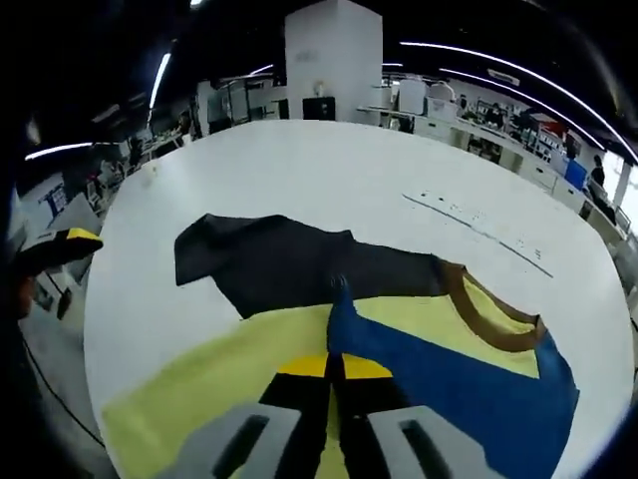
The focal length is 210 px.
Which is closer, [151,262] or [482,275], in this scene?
[482,275]

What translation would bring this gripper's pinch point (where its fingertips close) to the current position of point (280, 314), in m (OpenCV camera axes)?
(-0.054, -0.005, 0.046)

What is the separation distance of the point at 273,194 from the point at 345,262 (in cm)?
20.9

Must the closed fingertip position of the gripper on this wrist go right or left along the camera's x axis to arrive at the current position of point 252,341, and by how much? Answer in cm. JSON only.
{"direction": "left", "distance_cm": 7.5}

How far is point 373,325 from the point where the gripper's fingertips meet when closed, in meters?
0.04

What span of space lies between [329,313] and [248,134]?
3.555ft

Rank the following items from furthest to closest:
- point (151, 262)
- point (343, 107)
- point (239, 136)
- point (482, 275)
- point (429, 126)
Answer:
point (343, 107), point (429, 126), point (239, 136), point (151, 262), point (482, 275)

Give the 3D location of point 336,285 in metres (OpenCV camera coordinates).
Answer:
(0.006, 0.028, 0.194)

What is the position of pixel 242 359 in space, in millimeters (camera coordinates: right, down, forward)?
(-70, 83, 145)

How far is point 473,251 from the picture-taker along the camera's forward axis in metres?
0.23

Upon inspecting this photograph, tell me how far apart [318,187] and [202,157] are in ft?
2.03

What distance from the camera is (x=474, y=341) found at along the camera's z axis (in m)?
0.14

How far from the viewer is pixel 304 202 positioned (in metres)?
0.32

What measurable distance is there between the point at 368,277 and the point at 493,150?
16.081 feet

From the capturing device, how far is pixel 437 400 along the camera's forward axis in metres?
0.11

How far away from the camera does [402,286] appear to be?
0.638ft

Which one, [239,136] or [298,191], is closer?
[298,191]

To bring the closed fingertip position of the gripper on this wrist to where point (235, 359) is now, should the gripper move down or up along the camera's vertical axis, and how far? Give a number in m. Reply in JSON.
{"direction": "down", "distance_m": 0.029}

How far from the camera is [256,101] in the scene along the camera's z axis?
4.57 m

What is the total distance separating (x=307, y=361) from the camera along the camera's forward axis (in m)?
0.10

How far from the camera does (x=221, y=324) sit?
0.561ft

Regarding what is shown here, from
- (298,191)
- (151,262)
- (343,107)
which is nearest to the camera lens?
(151,262)

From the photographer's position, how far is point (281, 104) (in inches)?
101.85

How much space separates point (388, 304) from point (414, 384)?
76 mm

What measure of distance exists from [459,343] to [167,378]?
26.0cm

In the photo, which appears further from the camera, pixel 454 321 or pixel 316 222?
pixel 316 222

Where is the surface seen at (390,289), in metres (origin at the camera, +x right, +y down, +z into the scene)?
(0.057, 0.032, 0.193)
